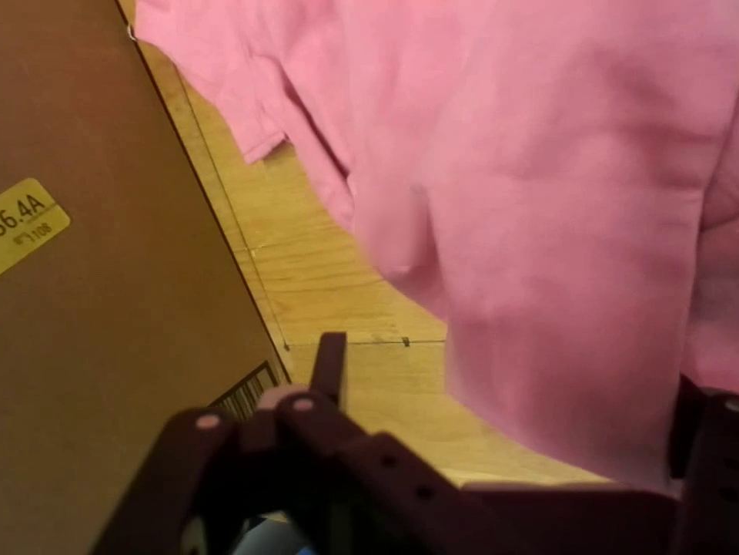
In terms of distance from the camera, by what margin does the box at (111,331) exceed the spot at (256,512)?
around 154 millimeters

In terms of distance from the camera, by what margin does the spot at (92,268) exceed the spot at (382,247)?
around 91 millimeters

In terms of distance from the camera, by what margin does the spot at (61,266) exceed the spot at (615,317)?
around 118 millimeters

In terms of distance from the camera, by what margin does the spot at (670,425) exceed the spot at (143,530)?
around 46 millimeters

